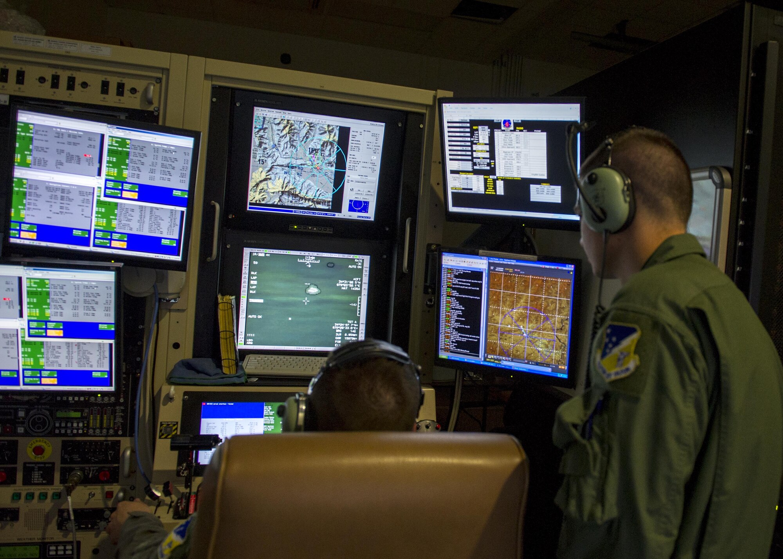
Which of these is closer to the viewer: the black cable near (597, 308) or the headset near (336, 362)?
the headset
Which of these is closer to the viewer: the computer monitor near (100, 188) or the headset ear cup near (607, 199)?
the headset ear cup
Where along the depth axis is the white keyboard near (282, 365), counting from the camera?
1.78 metres
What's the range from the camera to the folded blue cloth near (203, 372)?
1.71 metres
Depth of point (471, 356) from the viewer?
1.80 metres
